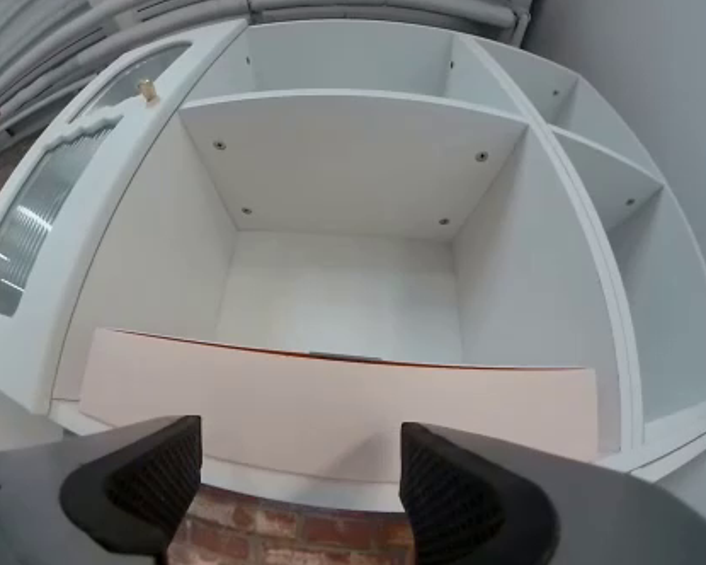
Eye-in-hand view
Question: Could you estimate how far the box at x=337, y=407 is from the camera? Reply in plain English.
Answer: The depth is 112 mm.

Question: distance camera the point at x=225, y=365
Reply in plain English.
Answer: The depth is 114 mm.

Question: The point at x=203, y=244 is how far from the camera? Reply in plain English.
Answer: It's roughly 309 mm from the lens.

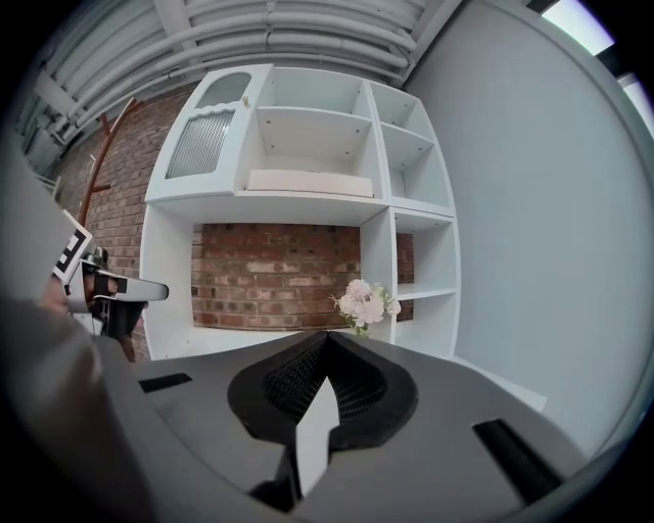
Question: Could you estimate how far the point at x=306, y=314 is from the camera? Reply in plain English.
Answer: The depth is 645 mm.

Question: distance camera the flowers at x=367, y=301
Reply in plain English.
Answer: The depth is 349 mm.

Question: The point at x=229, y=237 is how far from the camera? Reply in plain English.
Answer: It's roughly 602 mm from the lens.

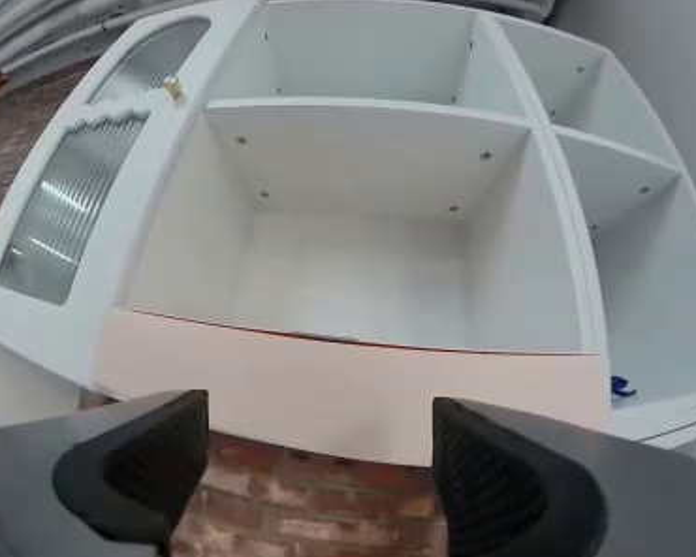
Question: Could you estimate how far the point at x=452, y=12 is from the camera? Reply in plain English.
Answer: The depth is 374 mm.

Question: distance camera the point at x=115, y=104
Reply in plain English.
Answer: The depth is 268 mm.

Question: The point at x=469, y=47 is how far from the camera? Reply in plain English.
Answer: It's roughly 425 mm from the lens.

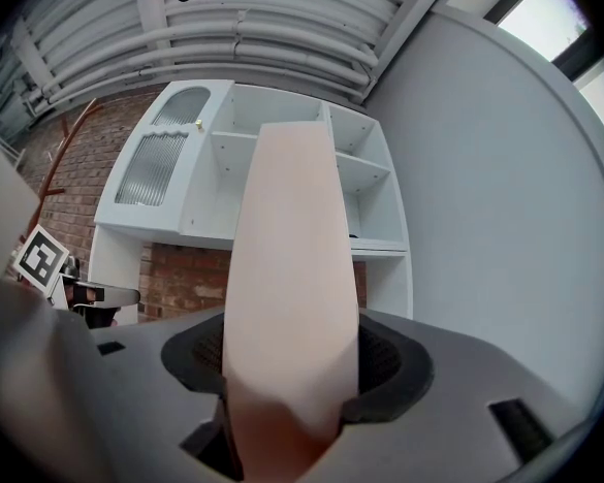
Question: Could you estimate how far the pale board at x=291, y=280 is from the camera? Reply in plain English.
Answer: The depth is 83 mm.

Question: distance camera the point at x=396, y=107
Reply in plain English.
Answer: The depth is 806 mm.

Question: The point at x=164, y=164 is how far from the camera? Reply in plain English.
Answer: It's roughly 311 mm from the lens.

